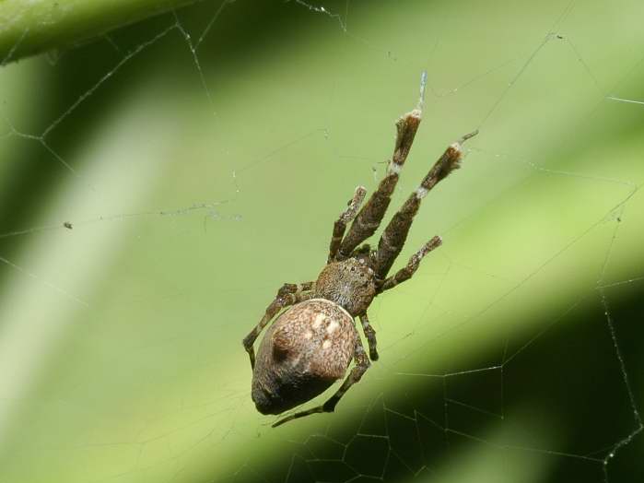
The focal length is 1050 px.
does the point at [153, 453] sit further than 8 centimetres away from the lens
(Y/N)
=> N.
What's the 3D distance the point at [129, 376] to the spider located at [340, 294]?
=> 0.8 centimetres.
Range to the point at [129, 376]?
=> 3.7 centimetres.
